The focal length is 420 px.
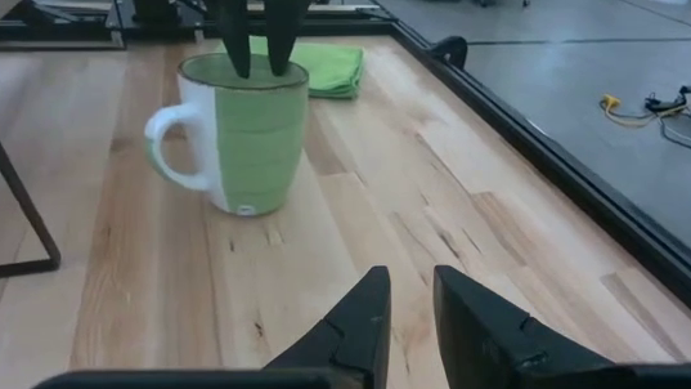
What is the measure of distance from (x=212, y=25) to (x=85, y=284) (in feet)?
1.557

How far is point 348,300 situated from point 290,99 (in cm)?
21.9

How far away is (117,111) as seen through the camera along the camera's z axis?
457 mm

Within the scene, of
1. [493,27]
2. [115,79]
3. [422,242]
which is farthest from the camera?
[493,27]

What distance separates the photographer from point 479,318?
0.071 m

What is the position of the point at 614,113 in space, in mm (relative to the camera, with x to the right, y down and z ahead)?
(1720, -515, 2572)

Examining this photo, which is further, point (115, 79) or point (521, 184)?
point (115, 79)

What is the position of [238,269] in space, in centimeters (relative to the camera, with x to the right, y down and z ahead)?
(-7.4, 5.3, 29.5)

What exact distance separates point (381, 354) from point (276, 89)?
0.227 m

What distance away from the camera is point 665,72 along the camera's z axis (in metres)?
3.170

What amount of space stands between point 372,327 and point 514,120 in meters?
0.462

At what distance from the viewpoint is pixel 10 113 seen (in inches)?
17.23

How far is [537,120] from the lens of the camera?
8.033ft

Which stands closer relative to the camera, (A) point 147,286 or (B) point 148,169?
(A) point 147,286

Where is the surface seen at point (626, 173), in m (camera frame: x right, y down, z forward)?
(1.445, -0.110, 2.058)

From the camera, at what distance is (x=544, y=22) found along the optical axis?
3999mm

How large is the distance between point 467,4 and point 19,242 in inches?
185.76

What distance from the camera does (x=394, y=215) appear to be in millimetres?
351

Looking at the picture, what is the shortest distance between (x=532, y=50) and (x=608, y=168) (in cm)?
167.9

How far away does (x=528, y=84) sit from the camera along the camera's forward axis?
9.348 ft

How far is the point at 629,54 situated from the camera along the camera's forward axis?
135.79 inches

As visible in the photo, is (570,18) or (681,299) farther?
(570,18)

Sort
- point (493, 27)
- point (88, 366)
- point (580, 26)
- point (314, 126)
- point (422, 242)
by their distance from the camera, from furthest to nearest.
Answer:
point (580, 26), point (493, 27), point (314, 126), point (422, 242), point (88, 366)
